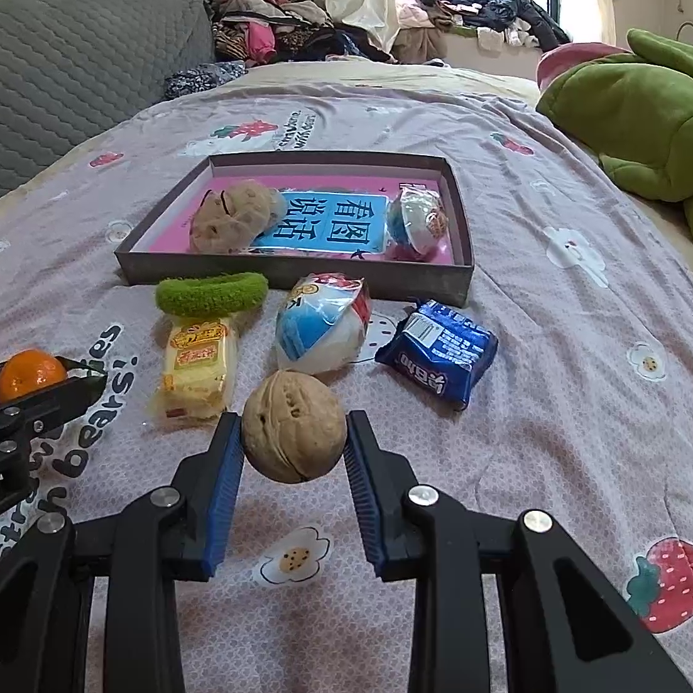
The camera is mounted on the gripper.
Tell me the distance from the viewpoint to the walnut at (x=294, y=427).
(A) 11.4 inches (B) 4.1 inches (C) 19.0 inches (D) 6.8 inches
-> (B) 4.1 inches
Am I right that the walnut at (x=294, y=427) is wider than 2 inches?
(A) No (B) Yes
-> (A) No
